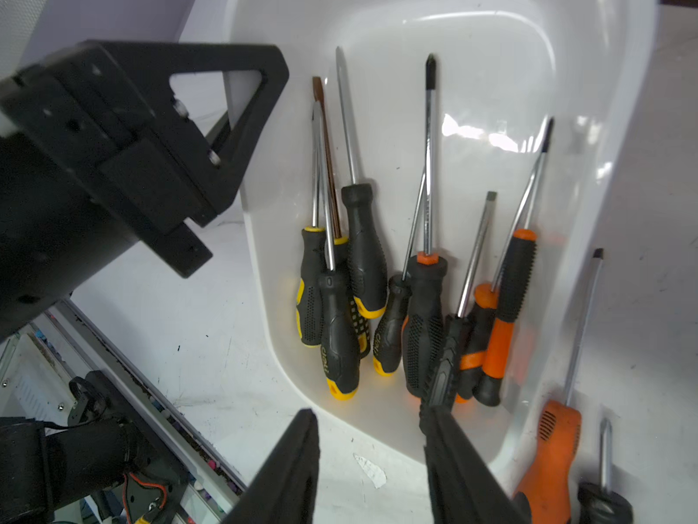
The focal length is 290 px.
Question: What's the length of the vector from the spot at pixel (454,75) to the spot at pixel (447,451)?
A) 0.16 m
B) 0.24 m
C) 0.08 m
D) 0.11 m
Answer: A

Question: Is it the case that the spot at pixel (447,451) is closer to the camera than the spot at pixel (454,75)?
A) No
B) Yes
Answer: B

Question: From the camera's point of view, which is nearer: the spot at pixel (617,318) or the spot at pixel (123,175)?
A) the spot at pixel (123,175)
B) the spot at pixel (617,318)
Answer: A

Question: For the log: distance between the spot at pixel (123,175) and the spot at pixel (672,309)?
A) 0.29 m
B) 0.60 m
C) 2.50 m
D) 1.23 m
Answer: A

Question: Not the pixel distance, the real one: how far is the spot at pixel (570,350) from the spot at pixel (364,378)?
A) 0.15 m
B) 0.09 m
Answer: A

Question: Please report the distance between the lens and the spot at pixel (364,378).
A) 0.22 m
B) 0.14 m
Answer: A

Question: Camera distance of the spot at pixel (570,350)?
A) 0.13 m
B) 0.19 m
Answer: B

